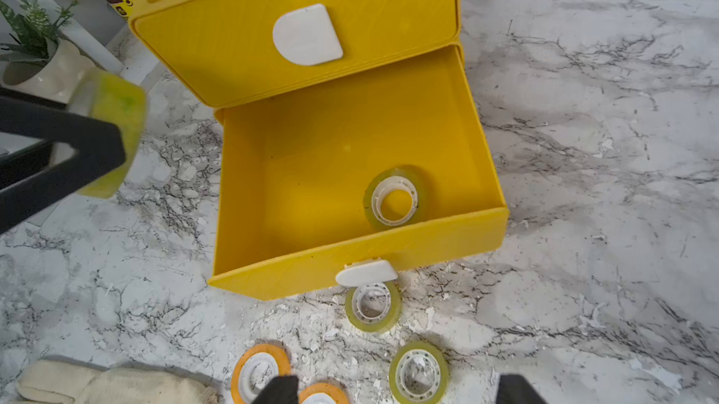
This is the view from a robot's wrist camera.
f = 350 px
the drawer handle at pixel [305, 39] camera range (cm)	20.9
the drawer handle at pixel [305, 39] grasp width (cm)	3.7
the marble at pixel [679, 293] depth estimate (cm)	27.5
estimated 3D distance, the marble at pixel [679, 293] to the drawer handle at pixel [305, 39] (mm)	325
